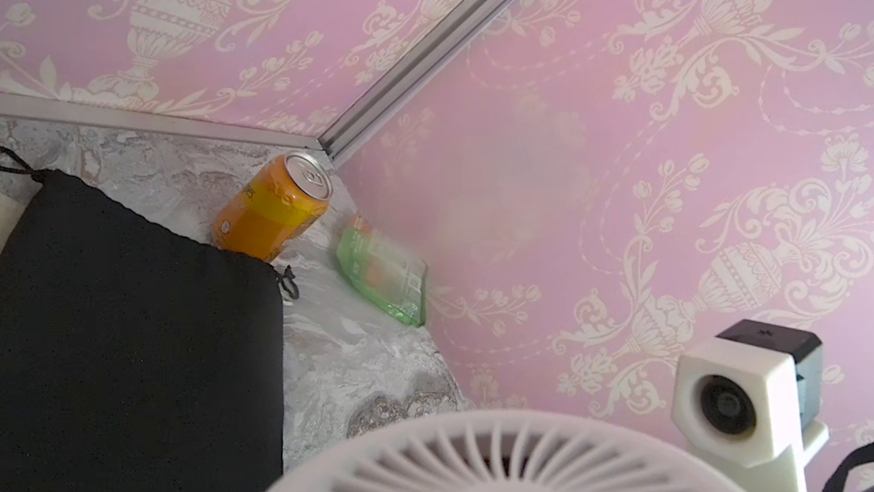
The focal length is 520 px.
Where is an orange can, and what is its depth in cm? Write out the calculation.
Position in the image: (280, 202)
Opposite edges: (229, 249), (320, 164)
Size in the image = √((320 − 229)² + (249 − 164)²) = 125 px
Actual size ≈ 11.6 cm
Distance from the camera = focal length × actual size ÷ size in the image = 520 × 11.6 ÷ 125 = 48.3 cm
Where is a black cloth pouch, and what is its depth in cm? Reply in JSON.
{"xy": [101, 420], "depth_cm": 33.8}
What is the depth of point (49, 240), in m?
0.366
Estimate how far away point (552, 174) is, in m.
0.728
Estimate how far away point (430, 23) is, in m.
0.711
